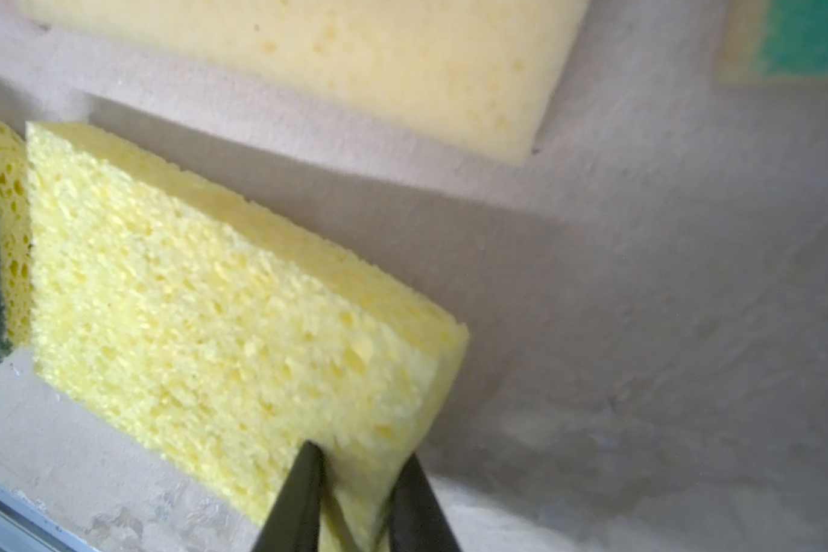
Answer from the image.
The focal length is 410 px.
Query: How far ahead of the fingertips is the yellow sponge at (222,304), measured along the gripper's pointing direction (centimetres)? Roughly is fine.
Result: 1
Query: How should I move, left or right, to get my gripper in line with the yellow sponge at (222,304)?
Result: left
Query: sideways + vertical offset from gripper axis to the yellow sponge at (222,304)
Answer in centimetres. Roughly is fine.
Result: left by 3, up by 4
